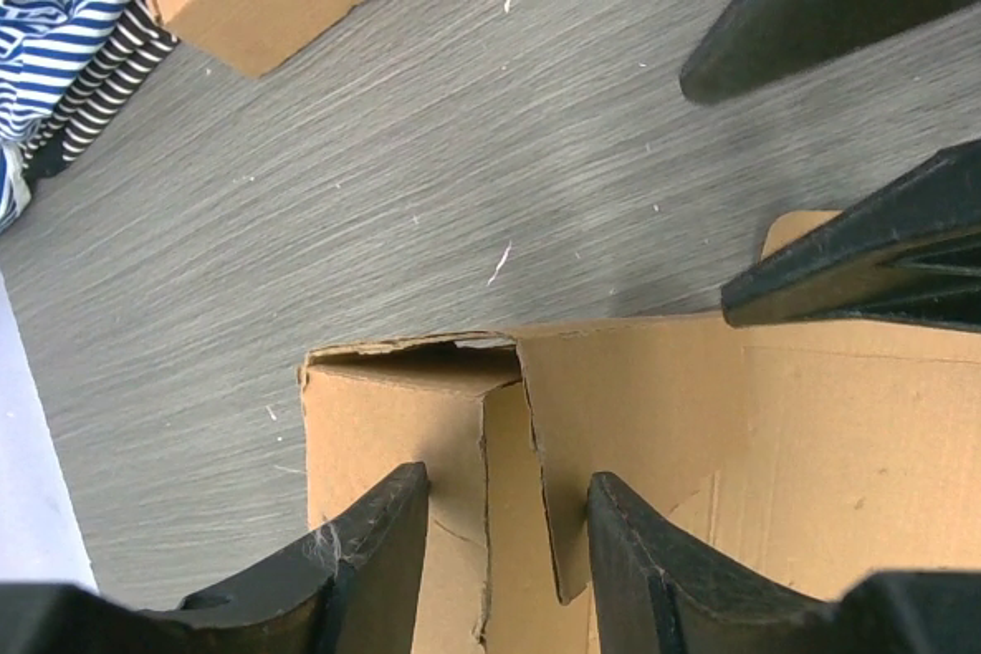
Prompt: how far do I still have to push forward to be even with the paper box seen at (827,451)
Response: 8.1 centimeters

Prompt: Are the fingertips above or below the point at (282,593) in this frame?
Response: above

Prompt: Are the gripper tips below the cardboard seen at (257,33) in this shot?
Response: yes

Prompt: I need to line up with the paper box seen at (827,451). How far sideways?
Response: right: 14.0 centimeters

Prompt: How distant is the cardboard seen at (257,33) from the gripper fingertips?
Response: 31.6 centimeters

